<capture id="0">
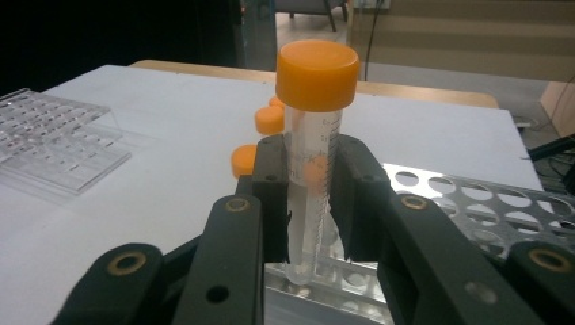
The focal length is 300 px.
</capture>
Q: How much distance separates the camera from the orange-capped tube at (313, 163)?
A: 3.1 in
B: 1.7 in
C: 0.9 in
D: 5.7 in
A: A
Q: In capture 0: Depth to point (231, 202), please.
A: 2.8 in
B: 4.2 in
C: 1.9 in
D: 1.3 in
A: A
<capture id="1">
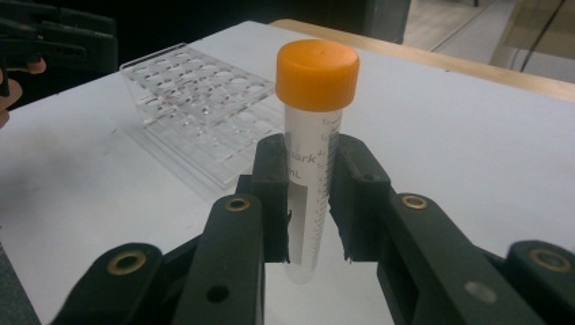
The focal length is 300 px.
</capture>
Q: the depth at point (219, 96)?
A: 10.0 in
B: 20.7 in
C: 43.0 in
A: A
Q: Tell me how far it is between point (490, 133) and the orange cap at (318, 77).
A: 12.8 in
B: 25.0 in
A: A
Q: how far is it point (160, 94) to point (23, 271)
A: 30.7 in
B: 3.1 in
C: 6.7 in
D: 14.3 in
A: C
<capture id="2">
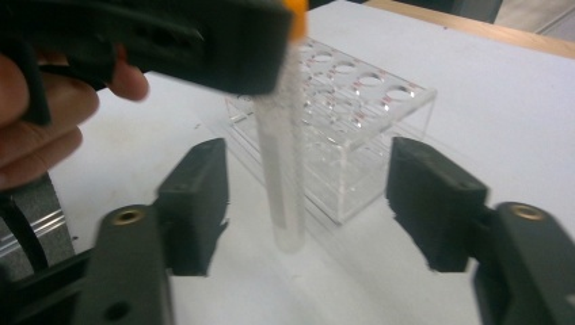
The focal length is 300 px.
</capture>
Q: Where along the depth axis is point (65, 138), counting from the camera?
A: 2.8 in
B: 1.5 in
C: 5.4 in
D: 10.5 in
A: C
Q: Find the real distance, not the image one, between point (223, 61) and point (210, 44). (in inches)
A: 0.2 in
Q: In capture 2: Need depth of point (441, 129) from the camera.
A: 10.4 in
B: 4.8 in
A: A
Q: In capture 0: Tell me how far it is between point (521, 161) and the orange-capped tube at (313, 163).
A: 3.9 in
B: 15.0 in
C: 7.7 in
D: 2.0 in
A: B
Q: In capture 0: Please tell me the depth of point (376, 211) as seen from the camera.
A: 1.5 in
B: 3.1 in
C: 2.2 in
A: B
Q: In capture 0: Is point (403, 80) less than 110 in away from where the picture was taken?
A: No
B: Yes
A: B
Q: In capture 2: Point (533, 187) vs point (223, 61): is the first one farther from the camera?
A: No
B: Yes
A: B
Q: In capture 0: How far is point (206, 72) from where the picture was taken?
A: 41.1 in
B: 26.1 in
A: B
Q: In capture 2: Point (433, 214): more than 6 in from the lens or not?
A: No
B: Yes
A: A
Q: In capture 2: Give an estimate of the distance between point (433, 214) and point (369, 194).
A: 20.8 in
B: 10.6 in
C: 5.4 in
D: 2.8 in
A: C
